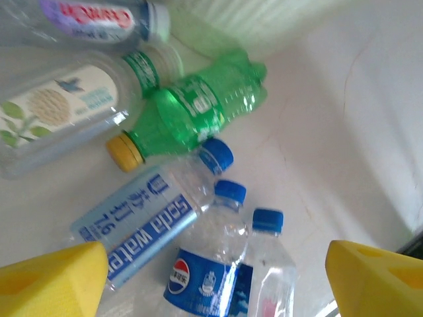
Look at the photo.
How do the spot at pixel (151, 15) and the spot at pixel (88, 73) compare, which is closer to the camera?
The spot at pixel (88, 73) is closer to the camera.
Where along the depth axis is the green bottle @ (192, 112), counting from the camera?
It's about 20.5 cm away.
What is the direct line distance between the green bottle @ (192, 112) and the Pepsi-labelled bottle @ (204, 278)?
13.0 cm or so.
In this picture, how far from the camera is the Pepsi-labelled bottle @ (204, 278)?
It's about 20.2 cm away.
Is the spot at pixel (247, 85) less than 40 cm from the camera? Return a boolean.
True
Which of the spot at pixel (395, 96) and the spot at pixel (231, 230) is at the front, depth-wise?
Closer: the spot at pixel (231, 230)
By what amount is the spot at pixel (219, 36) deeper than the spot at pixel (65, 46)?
The spot at pixel (219, 36) is farther by 3.7 cm.
